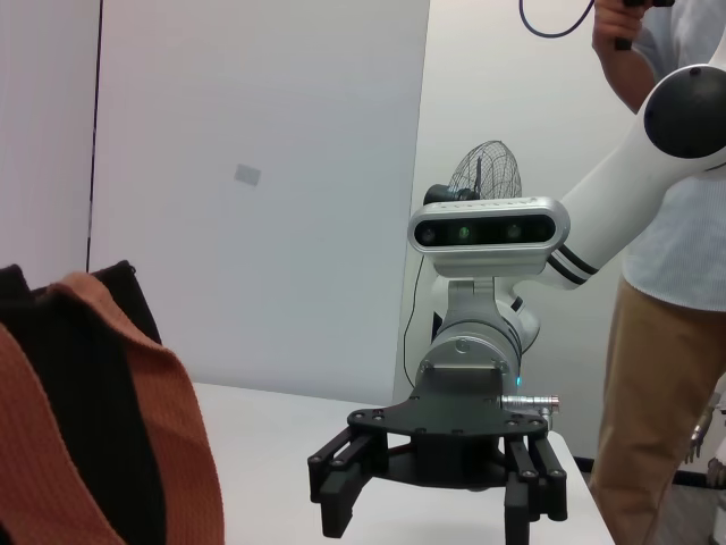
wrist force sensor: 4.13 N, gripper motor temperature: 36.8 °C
Question: i need the depth for the surface at (310, 78)
I need it in metres.
Answer: 0.814 meters

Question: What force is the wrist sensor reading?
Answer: 4.13 N

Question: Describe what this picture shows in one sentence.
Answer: A white robot arm with a black gripper and a camera mounted on it reaches over a white table, with a person standing behind it and an orange and black fabric item on the left.

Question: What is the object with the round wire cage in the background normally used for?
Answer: Blowing air to cool people

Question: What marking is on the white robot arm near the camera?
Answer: Black stripes

